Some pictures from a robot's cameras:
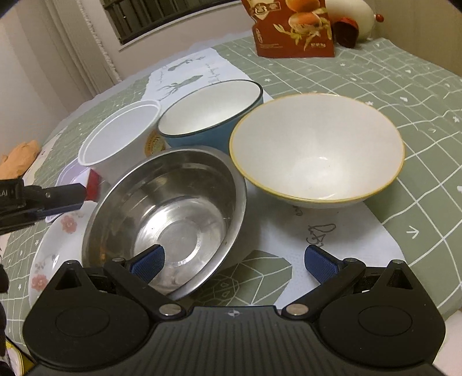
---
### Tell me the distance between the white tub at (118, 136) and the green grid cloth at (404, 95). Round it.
They're about 52 cm apart.

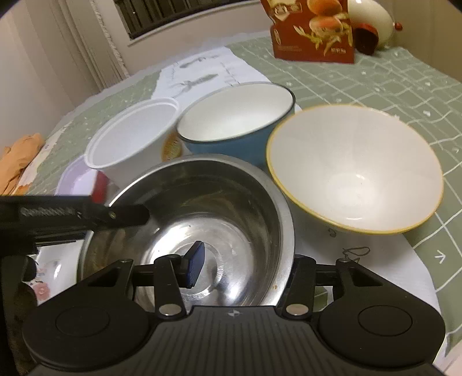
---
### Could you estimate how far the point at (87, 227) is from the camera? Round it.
The depth is 12 cm.

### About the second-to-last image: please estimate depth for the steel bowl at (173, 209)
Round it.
That's 23 cm.

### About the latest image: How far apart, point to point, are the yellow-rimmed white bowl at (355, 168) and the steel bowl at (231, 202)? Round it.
approx 13 cm

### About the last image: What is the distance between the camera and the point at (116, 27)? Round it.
Roughly 142 cm.

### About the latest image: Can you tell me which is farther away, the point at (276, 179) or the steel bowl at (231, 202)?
I'd go with the steel bowl at (231, 202).

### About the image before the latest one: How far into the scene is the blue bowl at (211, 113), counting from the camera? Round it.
About 30 cm from the camera.

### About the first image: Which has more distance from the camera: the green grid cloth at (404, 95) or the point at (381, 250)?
My answer is the green grid cloth at (404, 95).

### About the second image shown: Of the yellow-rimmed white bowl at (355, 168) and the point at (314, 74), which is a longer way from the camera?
I'd go with the point at (314, 74).

